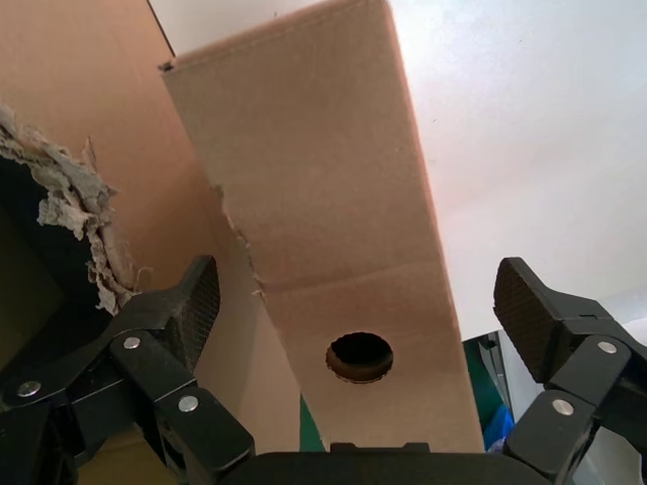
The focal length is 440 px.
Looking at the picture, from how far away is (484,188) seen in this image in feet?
1.075

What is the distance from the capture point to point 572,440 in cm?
7.4

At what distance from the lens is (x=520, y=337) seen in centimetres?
13.9

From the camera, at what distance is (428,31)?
271 millimetres

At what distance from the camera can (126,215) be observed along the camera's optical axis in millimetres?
172

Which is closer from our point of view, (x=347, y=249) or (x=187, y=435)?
(x=187, y=435)

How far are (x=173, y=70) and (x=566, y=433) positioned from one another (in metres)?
0.103

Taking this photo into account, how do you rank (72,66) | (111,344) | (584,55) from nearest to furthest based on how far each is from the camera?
(111,344), (72,66), (584,55)

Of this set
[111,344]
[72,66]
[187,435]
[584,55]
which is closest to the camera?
[187,435]

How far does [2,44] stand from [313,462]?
0.154m

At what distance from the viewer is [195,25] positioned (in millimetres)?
262

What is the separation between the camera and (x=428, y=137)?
1.006 feet

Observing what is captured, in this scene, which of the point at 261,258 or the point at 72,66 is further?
the point at 72,66

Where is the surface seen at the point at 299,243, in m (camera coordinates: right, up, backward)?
(-0.006, 0.000, -0.113)

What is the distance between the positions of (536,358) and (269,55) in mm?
110

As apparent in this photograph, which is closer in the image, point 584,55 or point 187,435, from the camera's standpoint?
point 187,435

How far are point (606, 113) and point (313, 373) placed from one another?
290 millimetres

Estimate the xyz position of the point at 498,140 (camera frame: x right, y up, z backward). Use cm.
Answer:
(12.4, 7.2, -30.9)

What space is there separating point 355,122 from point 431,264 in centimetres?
4.1

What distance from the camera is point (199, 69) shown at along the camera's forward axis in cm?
9.2

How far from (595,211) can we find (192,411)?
354 millimetres

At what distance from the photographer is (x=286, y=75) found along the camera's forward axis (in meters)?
0.092

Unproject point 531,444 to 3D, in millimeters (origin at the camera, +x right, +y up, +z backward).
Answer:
(36, -34, -74)
